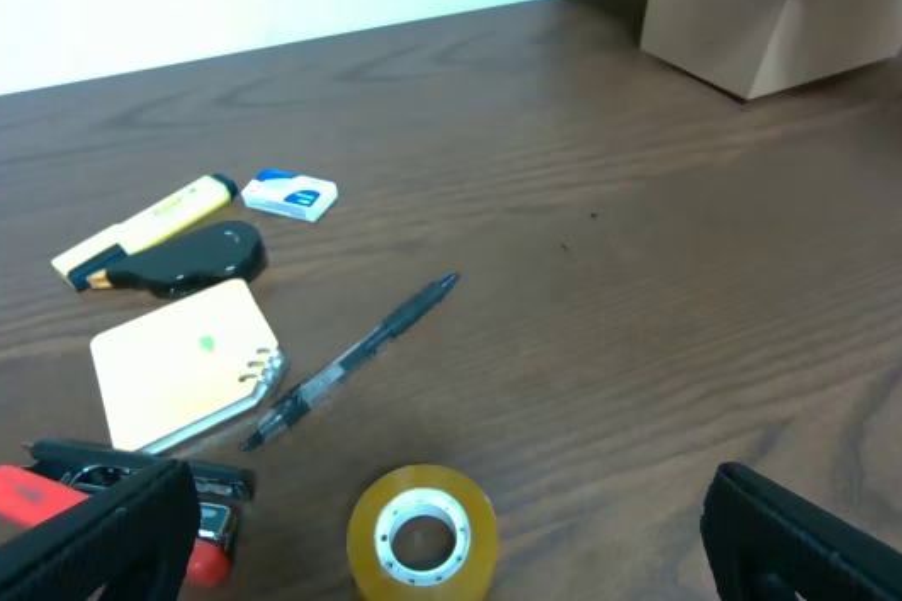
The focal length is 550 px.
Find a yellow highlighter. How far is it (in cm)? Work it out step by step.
Location: (133, 235)
Edges: (63, 277), (231, 181)
Apparent span = sqrt((231 - 63)^2 + (277 - 181)^2) = 193 px
Physical span: about 11.4 cm
Depth = focal length * physical span / apparent span = 550 * 11.4 / 193 = 32.5 cm
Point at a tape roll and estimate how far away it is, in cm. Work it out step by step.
Location: (425, 491)
Edges: (349, 533), (496, 533)
Apparent span = 496 - 349 = 147 px
Physical span: about 5.4 cm
Depth = focal length * physical span / apparent span = 550 * 5.4 / 147 = 20.2 cm
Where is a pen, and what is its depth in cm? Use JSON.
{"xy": [311, 389], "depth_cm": 26.2}
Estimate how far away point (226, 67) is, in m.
0.527
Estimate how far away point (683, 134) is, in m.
0.426
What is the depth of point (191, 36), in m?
0.527
